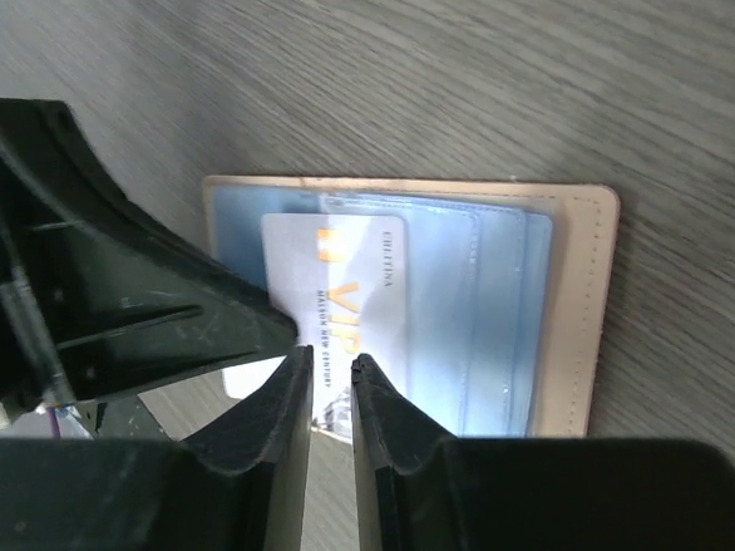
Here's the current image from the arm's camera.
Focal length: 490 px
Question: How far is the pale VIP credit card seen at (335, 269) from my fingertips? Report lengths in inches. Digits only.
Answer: 1.3

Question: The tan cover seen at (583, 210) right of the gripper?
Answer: yes

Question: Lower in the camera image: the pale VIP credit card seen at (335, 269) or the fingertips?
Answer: the fingertips

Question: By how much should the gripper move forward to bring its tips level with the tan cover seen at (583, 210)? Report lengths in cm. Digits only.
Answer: 1.1

